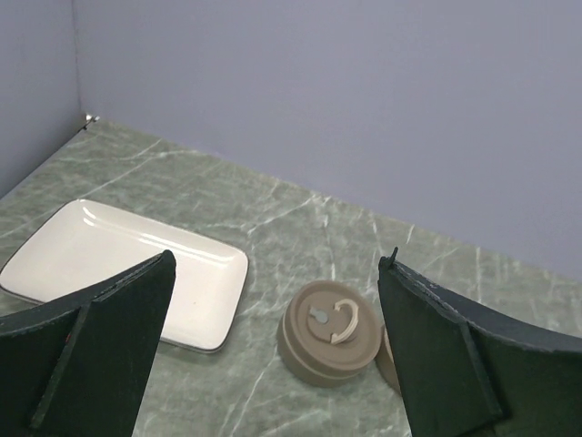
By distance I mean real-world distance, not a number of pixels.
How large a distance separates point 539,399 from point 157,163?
0.62m

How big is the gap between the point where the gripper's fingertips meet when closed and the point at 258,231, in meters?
0.42

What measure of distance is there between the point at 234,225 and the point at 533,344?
515 mm

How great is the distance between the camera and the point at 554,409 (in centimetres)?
5.5

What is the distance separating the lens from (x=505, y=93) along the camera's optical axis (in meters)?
0.53

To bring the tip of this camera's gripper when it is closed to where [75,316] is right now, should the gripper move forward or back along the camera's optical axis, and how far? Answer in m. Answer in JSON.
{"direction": "back", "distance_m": 0.067}

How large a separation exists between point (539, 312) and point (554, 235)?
158 millimetres

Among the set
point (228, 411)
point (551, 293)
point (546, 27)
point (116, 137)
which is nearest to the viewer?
point (228, 411)

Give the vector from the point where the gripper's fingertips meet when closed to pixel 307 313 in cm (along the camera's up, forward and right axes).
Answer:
(-9.1, 26.8, 2.7)

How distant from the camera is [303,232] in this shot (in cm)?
59.7

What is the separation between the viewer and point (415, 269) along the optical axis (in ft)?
2.04

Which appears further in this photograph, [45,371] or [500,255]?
[500,255]

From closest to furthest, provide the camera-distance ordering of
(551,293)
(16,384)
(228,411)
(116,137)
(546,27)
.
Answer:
(16,384), (228,411), (546,27), (116,137), (551,293)

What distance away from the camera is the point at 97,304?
91mm

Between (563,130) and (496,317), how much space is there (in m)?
0.62

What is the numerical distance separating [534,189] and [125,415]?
0.72m

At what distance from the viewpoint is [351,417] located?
410mm

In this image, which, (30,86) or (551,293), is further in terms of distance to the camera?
(551,293)

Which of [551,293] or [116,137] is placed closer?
[116,137]

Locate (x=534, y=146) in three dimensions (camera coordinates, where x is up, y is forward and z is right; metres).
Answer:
(0.122, 0.577, 0.401)

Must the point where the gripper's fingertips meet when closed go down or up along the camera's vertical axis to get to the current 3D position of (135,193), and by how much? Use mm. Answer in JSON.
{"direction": "up", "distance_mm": 59}

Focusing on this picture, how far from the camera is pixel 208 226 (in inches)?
21.36

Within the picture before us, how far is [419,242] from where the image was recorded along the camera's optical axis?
678 millimetres

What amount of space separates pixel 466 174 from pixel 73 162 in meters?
0.66

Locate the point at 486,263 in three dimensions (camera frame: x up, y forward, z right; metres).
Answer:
(-0.085, 0.700, 0.390)

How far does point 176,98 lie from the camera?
609mm

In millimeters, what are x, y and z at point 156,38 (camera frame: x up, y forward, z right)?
(283, 549, -207)
